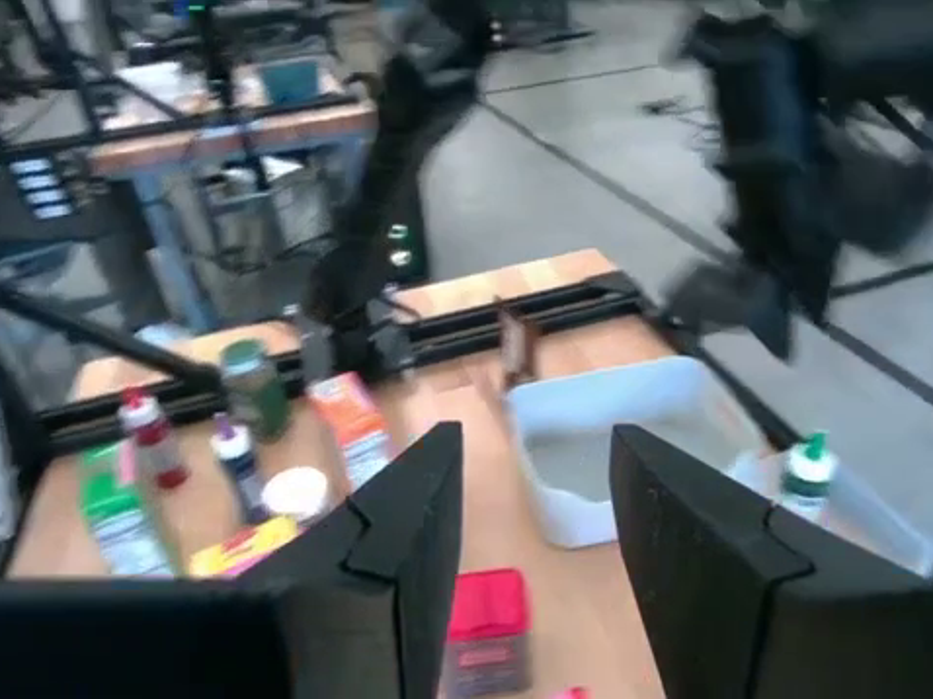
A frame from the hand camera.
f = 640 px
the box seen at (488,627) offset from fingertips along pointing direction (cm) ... 21.8
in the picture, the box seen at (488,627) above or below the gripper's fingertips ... below
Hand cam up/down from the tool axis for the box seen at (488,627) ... down
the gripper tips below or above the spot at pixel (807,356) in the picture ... below
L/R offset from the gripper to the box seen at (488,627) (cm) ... left: 0.7
